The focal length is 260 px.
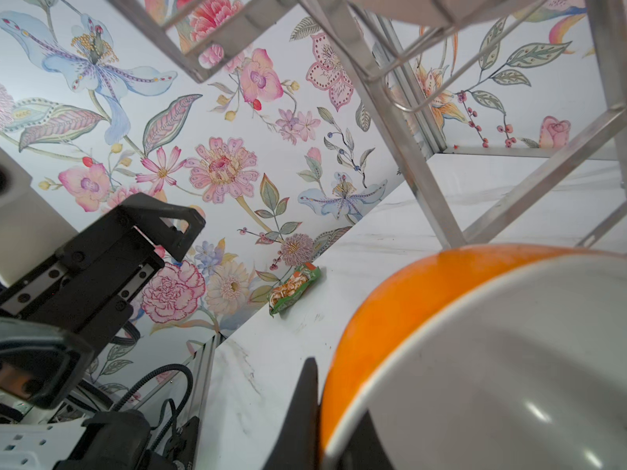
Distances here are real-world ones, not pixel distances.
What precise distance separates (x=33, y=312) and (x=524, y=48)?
630mm

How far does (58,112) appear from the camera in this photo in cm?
50.9

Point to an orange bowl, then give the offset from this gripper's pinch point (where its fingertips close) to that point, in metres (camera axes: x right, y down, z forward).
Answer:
[406,310], offset (0.020, -0.029, -0.033)

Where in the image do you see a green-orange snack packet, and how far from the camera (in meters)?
(294,287), 0.558 meters

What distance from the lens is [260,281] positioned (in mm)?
699

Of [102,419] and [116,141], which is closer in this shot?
[102,419]

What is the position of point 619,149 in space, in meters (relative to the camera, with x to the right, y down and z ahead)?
(0.248, -0.064, 0.200)

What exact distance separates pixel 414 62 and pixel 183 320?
0.803 m

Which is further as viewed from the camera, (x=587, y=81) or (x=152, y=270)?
(x=587, y=81)

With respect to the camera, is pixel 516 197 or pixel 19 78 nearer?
pixel 516 197

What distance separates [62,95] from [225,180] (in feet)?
1.037

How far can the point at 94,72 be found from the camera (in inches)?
19.74

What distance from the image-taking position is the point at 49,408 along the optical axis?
0.172 m

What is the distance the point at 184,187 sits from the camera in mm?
596

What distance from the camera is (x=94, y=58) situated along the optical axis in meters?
0.495

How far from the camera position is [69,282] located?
0.669ft

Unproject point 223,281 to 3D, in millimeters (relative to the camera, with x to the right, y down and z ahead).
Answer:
(-225, 107, 678)

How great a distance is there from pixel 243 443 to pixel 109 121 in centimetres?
59.3

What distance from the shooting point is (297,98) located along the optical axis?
1.941 feet
